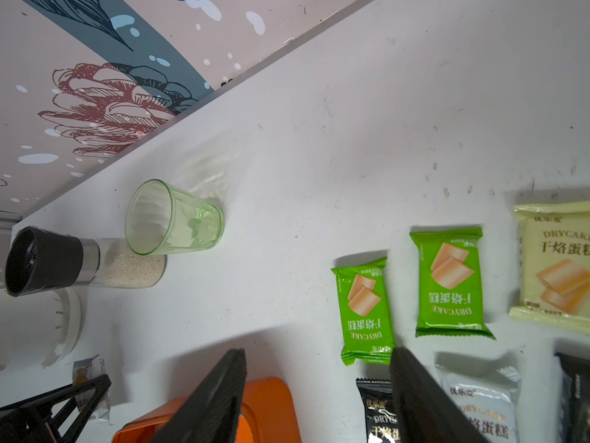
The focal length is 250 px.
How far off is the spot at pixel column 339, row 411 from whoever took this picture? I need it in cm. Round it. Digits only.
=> 22
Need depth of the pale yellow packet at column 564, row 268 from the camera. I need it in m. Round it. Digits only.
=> 0.15
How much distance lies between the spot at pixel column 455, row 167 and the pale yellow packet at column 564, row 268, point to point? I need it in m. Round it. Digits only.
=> 0.10
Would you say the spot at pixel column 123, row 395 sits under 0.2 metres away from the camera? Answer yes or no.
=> No
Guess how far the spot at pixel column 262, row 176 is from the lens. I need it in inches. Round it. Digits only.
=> 12
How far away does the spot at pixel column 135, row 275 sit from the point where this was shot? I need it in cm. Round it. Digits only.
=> 33
